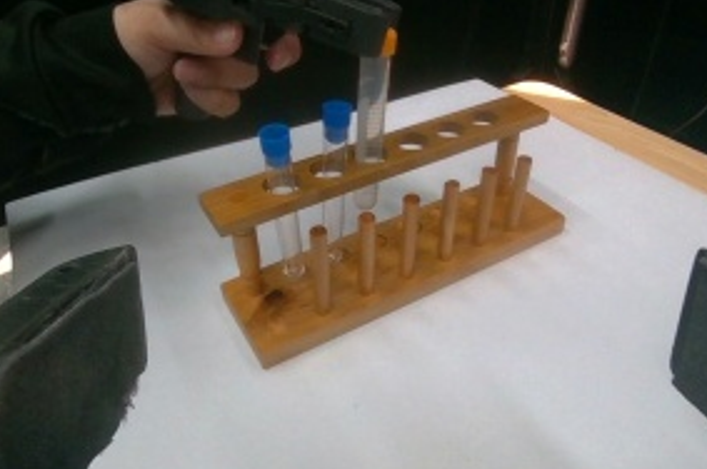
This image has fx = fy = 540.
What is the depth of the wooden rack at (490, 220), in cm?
35.2
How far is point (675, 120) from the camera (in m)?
1.43
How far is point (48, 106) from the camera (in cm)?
32.1
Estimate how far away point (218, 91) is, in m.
0.34
